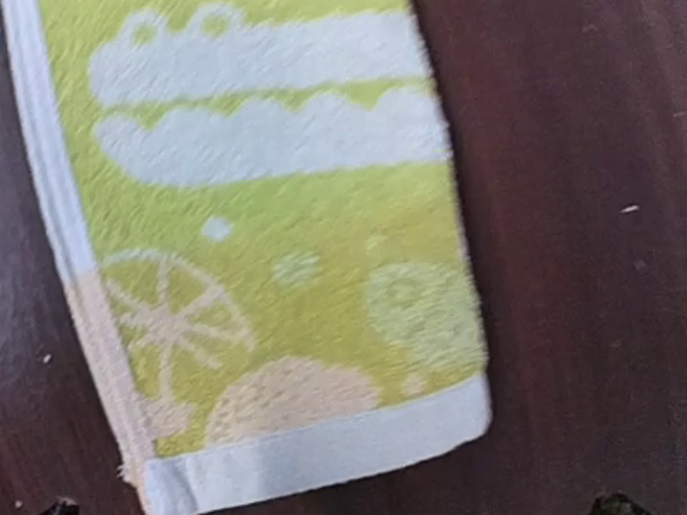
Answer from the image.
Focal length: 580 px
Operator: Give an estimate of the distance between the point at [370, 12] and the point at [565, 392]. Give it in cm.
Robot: Roughly 15.4 centimetres
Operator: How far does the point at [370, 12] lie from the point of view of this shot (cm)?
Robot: Roughly 17.3 centimetres
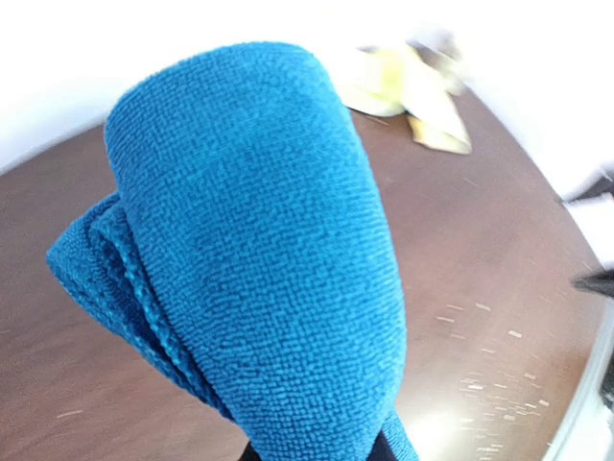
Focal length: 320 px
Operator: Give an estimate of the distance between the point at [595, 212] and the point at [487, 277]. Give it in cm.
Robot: Roughly 38.8 centimetres
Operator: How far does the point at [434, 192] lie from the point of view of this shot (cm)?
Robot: Roughly 42.0 centimetres
